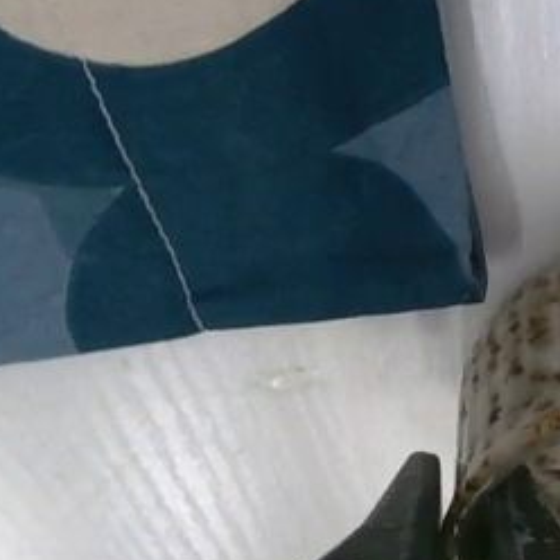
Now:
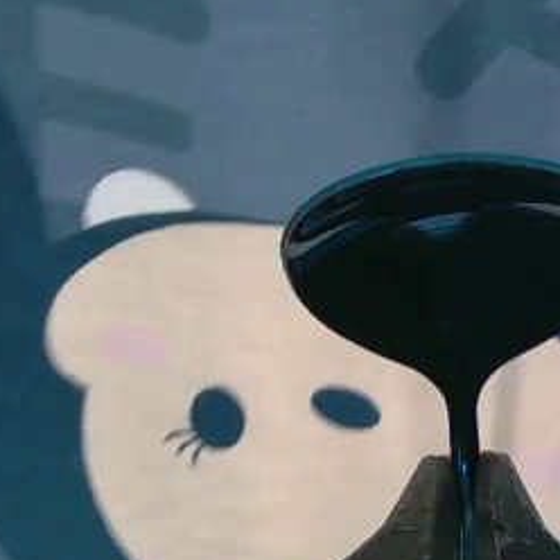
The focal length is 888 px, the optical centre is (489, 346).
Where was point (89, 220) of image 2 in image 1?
out of view
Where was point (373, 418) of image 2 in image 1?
out of view
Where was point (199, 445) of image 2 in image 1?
out of view
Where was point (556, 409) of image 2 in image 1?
out of view
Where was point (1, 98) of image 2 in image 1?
out of view
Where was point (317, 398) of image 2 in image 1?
out of view
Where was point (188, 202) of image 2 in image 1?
out of view
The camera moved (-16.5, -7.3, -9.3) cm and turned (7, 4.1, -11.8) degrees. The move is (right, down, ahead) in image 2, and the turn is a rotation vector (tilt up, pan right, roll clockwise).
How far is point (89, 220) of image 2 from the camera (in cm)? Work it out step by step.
Match in image 1: out of view, so can't triangulate
Depth by eye ≈ 17.7 cm
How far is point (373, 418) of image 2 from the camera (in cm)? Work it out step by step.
Match in image 1: out of view, so can't triangulate
Depth by eye ≈ 20.3 cm
